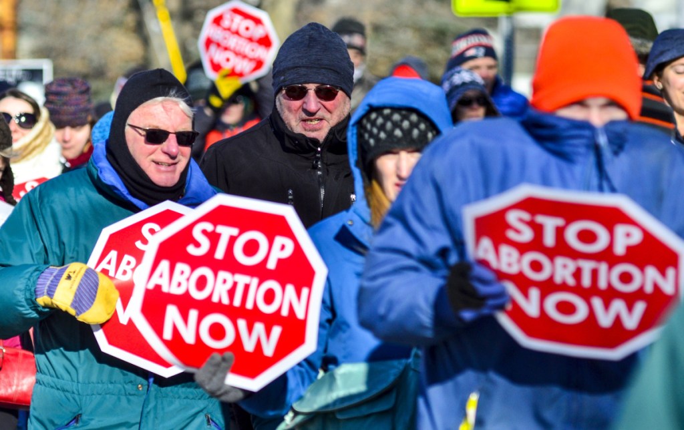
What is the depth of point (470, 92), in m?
12.41
